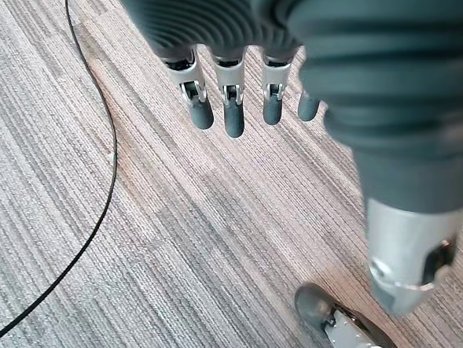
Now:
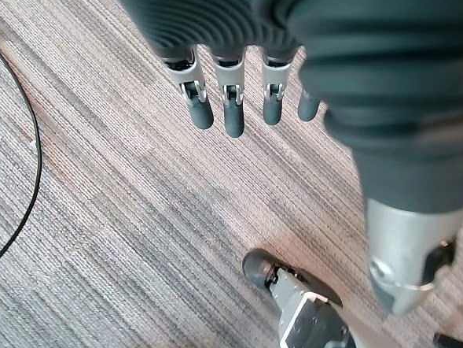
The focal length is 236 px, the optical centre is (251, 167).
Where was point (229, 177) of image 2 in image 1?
[285, 204]
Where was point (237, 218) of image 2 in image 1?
[291, 247]
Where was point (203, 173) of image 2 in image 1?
[260, 197]
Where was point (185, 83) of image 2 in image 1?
on the gripper
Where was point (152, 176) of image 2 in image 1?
[212, 196]
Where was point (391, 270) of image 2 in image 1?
on the gripper
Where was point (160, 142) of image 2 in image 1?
[223, 164]
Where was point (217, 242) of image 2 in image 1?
[270, 270]
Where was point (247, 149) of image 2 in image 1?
[304, 177]
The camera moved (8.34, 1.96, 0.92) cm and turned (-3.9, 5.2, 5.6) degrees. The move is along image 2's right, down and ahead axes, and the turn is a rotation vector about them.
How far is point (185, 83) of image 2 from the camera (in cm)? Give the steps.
Same point in image 1: it moves with the camera, so can't triangulate
Depth ≈ 12.8 cm
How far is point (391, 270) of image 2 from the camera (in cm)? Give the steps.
Same point in image 1: it moves with the camera, so can't triangulate
Depth ≈ 6.2 cm
